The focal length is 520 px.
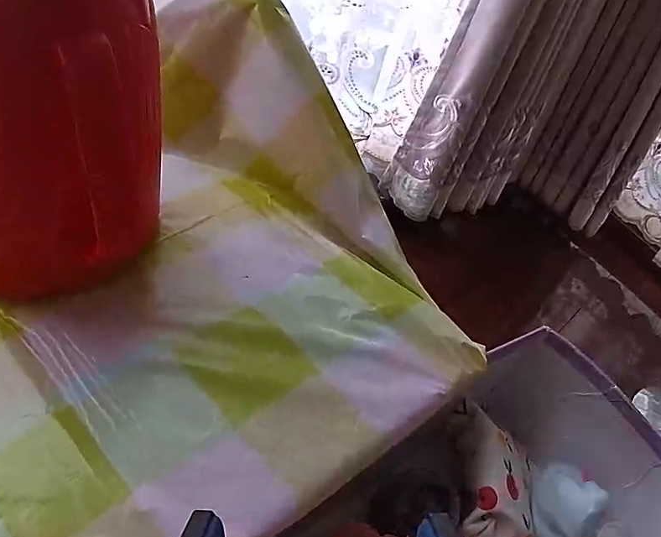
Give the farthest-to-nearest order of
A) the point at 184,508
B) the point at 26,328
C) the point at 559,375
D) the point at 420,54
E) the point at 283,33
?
the point at 420,54 → the point at 559,375 → the point at 283,33 → the point at 26,328 → the point at 184,508

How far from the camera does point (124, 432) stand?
0.21 meters

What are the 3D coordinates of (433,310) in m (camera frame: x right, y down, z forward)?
(0.064, 0.025, 0.319)

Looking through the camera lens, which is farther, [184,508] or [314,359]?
[314,359]

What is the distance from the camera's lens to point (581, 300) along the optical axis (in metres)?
1.54

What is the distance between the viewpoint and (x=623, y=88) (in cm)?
140.9

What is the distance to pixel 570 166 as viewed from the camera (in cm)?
164.8

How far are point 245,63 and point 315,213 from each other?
12.4 cm

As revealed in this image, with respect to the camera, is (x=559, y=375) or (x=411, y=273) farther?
(x=559, y=375)

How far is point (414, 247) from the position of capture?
4.876ft

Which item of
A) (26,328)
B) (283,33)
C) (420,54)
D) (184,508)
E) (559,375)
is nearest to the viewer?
(184,508)

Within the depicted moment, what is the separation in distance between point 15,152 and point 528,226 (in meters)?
1.83

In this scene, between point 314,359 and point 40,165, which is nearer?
point 40,165

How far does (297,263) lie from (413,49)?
1099mm

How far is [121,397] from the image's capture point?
224 millimetres

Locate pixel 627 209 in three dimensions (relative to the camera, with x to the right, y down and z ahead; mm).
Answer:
(1120, -283, 1743)

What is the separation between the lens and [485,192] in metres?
1.49

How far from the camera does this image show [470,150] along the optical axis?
1.29 metres

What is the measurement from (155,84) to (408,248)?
1.26 metres

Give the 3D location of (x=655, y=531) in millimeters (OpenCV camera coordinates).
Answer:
(285, 206, 337)

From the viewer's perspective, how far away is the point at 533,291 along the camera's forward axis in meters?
1.51

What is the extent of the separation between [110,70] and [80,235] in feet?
0.30

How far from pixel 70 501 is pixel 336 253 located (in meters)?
0.21
